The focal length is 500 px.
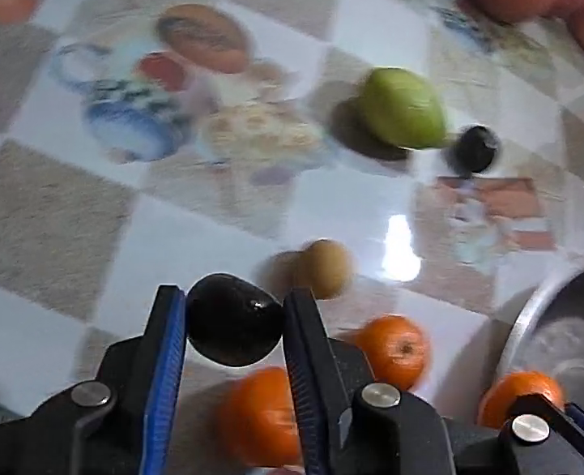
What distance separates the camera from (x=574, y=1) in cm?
36.5

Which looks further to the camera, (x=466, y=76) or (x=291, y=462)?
(x=466, y=76)

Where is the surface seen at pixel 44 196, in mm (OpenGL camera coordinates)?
(-105, 15, -193)

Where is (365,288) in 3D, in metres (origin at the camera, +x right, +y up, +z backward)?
(0.036, -0.025, -0.242)

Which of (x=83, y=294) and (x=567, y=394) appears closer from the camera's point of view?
(x=83, y=294)

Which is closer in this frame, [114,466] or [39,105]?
[114,466]

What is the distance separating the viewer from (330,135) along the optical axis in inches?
10.12

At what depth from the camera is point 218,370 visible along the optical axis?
204 millimetres

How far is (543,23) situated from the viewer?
0.390 m

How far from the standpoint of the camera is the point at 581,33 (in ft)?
1.308

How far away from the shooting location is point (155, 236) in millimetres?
209

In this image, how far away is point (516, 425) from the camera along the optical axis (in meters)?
0.076

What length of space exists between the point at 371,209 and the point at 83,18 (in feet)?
0.587

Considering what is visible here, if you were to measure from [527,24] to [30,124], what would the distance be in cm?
39.7

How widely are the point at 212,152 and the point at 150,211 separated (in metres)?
0.042

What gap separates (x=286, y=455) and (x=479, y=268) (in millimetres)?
159

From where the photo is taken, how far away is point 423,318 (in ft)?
0.821

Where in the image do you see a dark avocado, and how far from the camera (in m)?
(232, 321), 0.130 m
